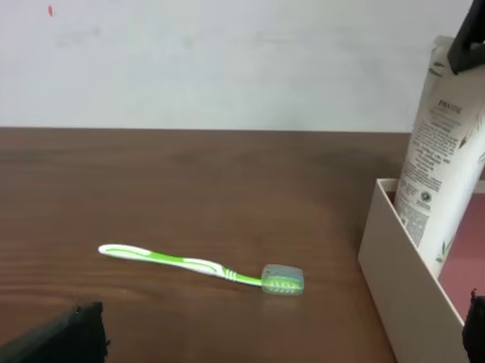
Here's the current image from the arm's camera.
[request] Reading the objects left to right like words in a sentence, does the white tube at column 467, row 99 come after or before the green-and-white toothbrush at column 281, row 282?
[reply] after
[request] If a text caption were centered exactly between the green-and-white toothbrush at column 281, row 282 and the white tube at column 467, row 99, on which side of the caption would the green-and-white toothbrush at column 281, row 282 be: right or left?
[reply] left
